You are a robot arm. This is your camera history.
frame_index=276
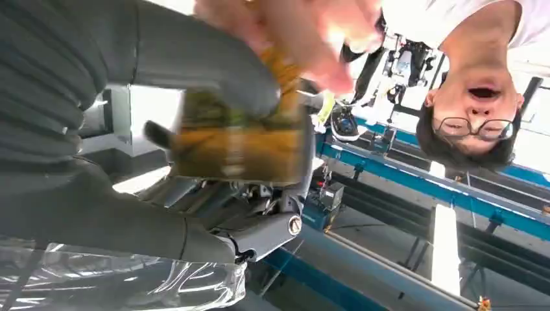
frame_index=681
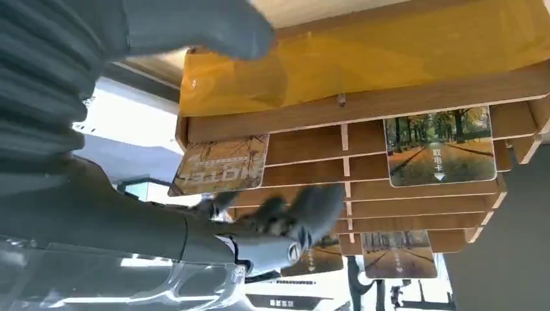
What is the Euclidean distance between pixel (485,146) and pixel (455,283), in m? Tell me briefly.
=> roughly 0.23 m
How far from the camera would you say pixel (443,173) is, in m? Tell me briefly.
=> That's 0.17 m.
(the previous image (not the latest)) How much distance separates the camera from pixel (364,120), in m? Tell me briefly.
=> About 6.38 m from the camera.
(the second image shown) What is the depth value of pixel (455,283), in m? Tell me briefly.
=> Maybe 0.31 m.
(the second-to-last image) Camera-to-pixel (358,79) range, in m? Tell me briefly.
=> It's about 1.68 m away.
